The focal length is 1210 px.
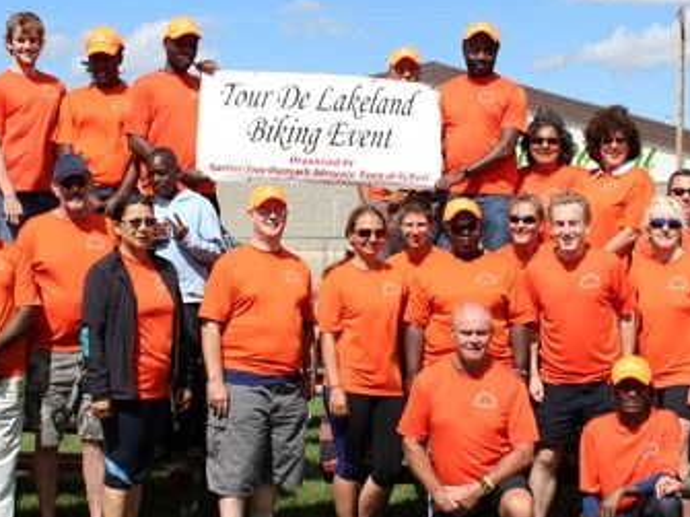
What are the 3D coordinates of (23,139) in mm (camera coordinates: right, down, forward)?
(-2125, -791, 8007)

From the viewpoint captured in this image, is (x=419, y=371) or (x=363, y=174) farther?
(x=363, y=174)

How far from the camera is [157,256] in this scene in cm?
691

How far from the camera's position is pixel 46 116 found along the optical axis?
8049 mm

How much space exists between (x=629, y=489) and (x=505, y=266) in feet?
4.79

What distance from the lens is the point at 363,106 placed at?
870 centimetres

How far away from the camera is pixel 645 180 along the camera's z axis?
7897 mm

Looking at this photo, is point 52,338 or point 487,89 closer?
point 52,338

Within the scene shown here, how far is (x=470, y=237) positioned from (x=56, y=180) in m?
2.43

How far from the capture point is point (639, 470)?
21.3ft

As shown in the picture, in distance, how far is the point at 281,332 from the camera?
23.0 ft

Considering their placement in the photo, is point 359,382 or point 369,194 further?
point 369,194

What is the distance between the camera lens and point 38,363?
719 centimetres

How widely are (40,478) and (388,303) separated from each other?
7.65 feet

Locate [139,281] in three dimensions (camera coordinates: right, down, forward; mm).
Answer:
(-1142, 125, 6718)

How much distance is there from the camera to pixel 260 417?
702 centimetres

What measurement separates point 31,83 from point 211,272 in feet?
6.40

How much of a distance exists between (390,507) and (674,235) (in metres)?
2.87

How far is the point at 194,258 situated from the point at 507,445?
91.7 inches

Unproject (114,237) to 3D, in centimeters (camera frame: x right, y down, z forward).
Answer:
(-137, -12, 720)

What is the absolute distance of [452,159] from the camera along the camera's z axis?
28.0 feet
